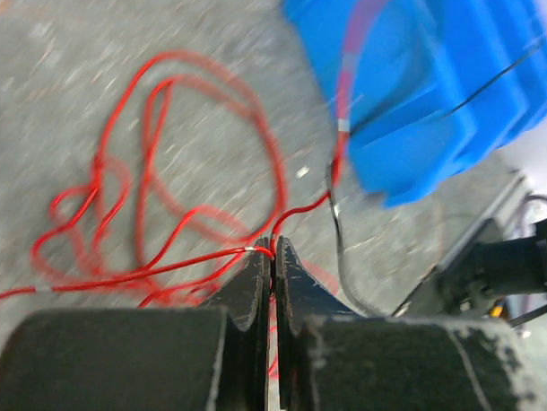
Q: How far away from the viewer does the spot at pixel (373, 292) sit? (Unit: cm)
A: Its depth is about 31 cm.
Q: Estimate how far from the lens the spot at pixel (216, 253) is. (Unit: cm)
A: The depth is 23 cm.
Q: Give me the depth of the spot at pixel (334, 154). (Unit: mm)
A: It's 322 mm away.
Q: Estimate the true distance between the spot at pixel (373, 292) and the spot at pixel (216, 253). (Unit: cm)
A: roughly 16 cm
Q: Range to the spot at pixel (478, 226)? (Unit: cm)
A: 47 cm from the camera.
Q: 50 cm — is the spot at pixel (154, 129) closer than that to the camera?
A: yes
